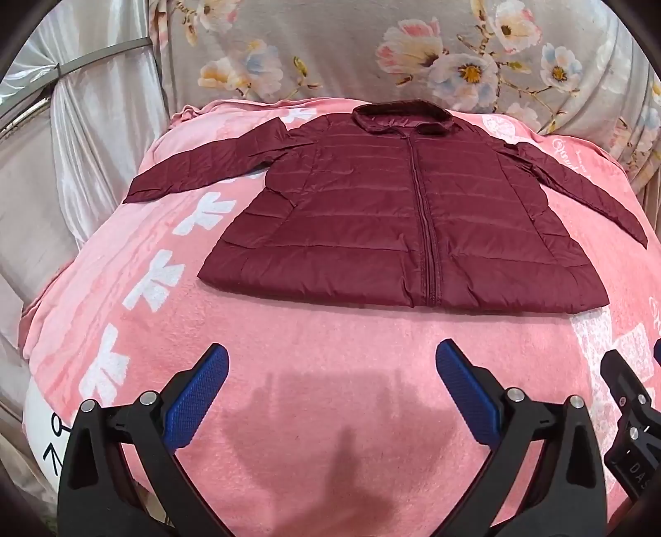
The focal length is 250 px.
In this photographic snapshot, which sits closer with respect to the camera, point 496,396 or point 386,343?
point 496,396

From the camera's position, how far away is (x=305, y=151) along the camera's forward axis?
46.6cm

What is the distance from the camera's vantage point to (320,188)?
1.205 ft

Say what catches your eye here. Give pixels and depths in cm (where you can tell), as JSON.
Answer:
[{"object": "floral grey sheet", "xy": [413, 50]}, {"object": "maroon quilted puffer jacket", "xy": [384, 219], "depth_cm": 28.9}, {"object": "pink blanket", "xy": [314, 351], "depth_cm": 21.8}]

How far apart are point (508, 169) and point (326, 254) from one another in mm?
406

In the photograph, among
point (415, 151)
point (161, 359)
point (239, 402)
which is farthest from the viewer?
point (415, 151)

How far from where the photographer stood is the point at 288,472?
0.485 ft

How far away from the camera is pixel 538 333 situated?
7.56 inches

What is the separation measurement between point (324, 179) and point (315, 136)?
200 mm

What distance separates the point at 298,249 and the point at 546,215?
0.374 m

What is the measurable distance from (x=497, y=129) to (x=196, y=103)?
947 mm

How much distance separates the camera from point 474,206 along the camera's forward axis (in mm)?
299

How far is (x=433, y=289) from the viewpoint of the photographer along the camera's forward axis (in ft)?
0.701

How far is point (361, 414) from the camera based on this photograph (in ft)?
0.580

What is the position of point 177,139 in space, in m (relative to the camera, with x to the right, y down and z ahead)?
(-0.429, -0.362, 0.554)

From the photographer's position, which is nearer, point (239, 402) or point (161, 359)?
point (239, 402)

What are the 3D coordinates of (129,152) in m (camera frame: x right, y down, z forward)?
(-0.572, -0.331, 0.499)

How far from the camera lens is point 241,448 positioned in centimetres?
16.2
